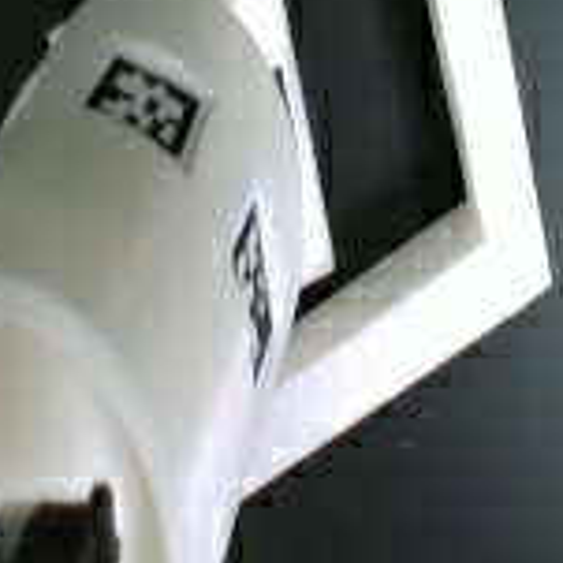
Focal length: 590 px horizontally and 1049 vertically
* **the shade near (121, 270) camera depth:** 10 centimetres
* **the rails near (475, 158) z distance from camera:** 20 centimetres
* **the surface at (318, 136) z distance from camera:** 24 centimetres
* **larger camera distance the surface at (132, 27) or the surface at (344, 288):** the surface at (344, 288)
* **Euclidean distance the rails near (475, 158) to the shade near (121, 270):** 14 centimetres
